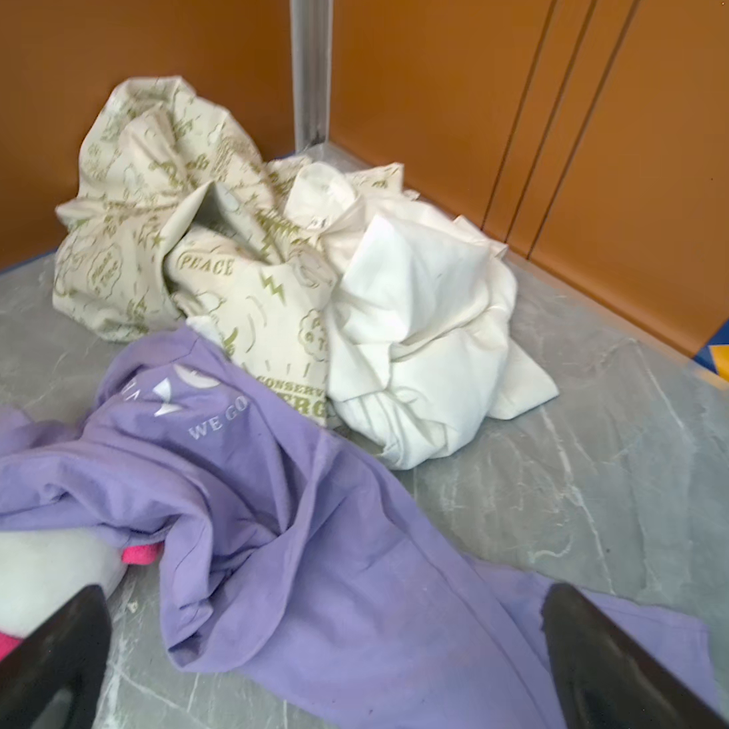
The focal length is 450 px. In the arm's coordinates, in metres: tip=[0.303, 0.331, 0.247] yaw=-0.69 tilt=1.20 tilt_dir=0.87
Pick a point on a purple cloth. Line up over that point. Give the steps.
Purple cloth: at (316, 592)
Spot straight below the gripper: (315, 722)
Offset right in the picture ≈ 0.000 m
Offset up in the picture ≈ 0.063 m
Picture right, in the arm's axes = (cos(yaw), sin(yaw)) = (cos(-0.69), sin(-0.69)) = (0.771, -0.637)
Picture up, in the arm's axes = (-sin(yaw), cos(yaw)) = (0.637, 0.771)
Move = offset right * picture right + offset up * picture up = 0.000 * (0.771, -0.637) + 0.063 * (0.637, 0.771) = (0.040, 0.049) m
Target = tip + move = (0.303, 0.331) + (0.040, 0.049) = (0.343, 0.380) m
Distance to move = sqrt(0.040^2 + 0.049^2) = 0.063 m
Lined up before the move (within 0.02 m)? 0.063 >= 0.02, so no
